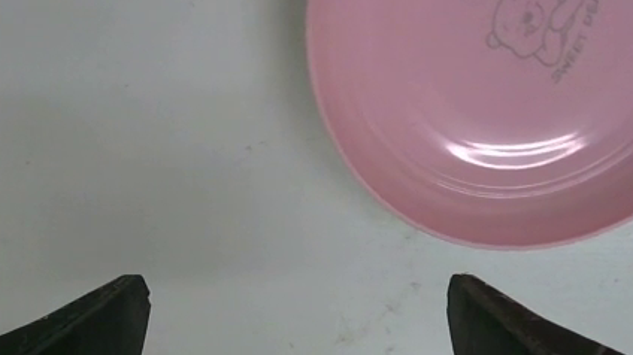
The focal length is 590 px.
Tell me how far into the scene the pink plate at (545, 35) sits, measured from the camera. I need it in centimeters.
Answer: 25.3 centimeters
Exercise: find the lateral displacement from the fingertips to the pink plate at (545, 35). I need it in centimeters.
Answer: Right: 10.6 centimeters
